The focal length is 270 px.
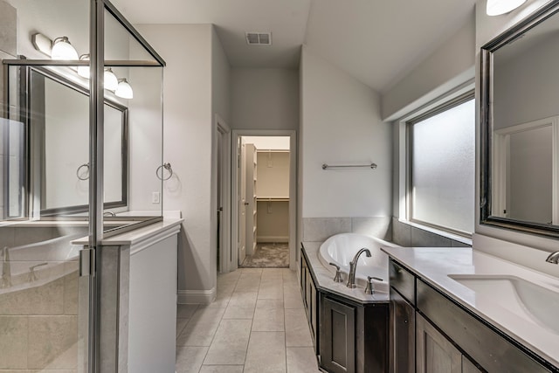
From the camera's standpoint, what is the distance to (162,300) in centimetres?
155

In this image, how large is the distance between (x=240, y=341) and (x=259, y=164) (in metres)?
4.17

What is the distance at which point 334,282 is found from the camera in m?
1.97

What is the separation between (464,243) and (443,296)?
3.97ft

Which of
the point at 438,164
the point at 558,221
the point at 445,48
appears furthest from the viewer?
the point at 438,164

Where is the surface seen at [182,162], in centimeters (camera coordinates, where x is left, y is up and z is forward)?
(101, 25, 282)

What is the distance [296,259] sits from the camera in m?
3.73

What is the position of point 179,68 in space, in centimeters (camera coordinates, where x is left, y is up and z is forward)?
(105, 123, 283)

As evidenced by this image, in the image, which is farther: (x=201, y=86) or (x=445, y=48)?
(x=201, y=86)

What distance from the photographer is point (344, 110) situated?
10.4ft

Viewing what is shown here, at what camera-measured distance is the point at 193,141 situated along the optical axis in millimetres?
2826

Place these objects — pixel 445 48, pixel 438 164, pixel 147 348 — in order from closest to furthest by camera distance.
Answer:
pixel 147 348, pixel 445 48, pixel 438 164

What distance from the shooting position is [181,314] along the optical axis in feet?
8.57

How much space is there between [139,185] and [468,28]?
2.40 metres

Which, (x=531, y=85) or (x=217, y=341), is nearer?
(x=531, y=85)

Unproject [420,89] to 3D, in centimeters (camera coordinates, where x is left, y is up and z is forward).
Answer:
(-123, 85, 236)

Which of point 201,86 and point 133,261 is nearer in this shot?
point 133,261

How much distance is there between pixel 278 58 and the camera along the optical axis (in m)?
3.58

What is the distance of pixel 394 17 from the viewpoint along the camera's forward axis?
213 cm

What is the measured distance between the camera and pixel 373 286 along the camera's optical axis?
174 cm

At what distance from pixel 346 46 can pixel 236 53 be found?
1.44 metres

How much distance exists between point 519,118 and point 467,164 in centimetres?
87

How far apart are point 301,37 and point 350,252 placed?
250 cm
